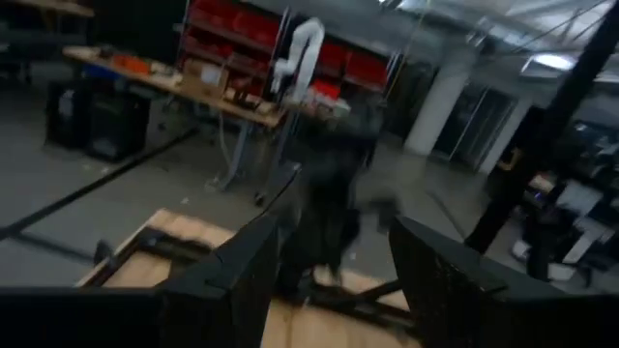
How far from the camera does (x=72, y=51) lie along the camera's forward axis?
8.682ft

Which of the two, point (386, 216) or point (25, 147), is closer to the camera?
point (386, 216)

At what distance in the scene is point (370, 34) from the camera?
15.969 ft

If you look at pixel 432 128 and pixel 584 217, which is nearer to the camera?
pixel 584 217

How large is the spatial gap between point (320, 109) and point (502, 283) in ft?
8.654

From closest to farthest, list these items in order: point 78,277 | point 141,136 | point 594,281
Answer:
point 78,277
point 141,136
point 594,281

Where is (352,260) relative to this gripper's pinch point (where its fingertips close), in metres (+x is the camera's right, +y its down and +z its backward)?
(0.340, 0.700, -2.581)

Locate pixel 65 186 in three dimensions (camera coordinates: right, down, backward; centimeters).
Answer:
(-178.9, 6.7, -224.8)

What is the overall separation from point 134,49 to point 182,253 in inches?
171.44

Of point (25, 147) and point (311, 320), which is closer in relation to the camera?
point (311, 320)

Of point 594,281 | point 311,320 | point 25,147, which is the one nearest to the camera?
point 311,320

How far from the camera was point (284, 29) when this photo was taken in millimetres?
4426

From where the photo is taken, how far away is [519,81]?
5.621m

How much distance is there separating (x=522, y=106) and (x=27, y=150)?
7.166 metres

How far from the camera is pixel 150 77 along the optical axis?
8.899 feet

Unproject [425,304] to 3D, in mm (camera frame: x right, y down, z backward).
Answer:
(30, 34, -82)

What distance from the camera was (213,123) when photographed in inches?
160.43

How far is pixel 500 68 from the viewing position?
18.176 feet

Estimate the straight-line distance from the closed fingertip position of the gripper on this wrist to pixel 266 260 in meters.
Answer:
0.033

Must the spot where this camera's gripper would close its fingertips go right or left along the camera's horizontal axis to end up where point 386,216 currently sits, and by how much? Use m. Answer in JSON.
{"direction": "right", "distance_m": 0.089}

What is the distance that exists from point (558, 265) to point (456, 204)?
64.94 inches

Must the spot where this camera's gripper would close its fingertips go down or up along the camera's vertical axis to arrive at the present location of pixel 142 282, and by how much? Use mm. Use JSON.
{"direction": "down", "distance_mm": 204}

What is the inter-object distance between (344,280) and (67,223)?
191.9cm

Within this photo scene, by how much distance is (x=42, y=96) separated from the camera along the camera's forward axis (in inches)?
136.09

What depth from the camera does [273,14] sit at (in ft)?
14.400

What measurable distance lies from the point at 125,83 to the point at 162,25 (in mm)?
1743

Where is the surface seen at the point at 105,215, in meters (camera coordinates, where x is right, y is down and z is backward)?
(-1.409, 0.262, -2.124)
